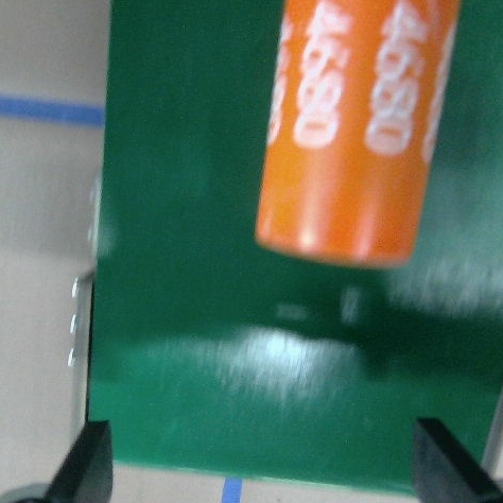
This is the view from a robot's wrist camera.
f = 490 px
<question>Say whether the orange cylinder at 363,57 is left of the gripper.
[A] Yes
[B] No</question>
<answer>B</answer>
